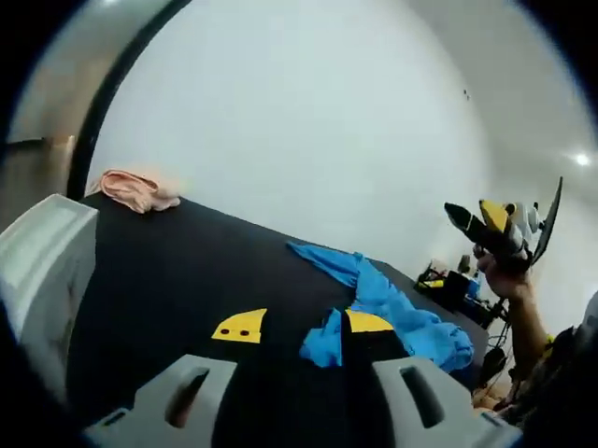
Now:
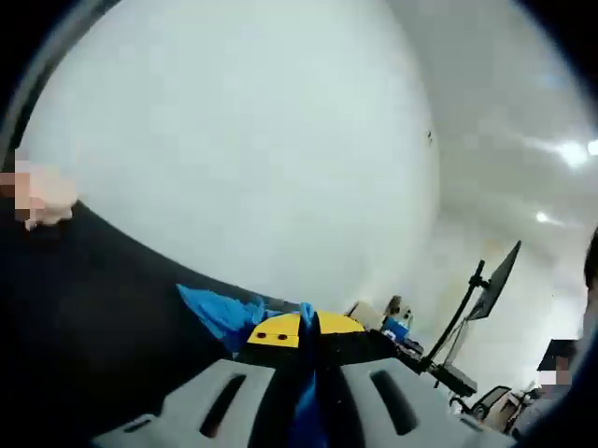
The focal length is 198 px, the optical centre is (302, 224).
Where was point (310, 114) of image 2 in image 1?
[361, 90]
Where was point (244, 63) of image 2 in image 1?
[296, 59]
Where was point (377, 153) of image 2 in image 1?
[423, 114]
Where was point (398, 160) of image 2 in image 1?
[442, 117]
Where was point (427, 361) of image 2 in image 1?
[499, 307]
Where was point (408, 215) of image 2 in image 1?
[463, 169]
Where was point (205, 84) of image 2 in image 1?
[271, 81]
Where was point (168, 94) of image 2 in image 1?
[243, 94]
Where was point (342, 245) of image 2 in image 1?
[412, 201]
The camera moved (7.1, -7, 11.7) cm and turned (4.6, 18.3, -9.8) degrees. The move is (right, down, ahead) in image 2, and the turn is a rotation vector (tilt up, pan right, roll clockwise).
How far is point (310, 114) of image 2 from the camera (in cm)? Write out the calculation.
Match in image 1: (361, 90)
Lens distortion: too large to triangulate
Depth by eye: about 58.9 cm
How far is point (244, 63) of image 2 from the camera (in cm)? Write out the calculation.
Match in image 1: (296, 59)
Lens distortion: too large to triangulate
Depth by eye: about 39.2 cm
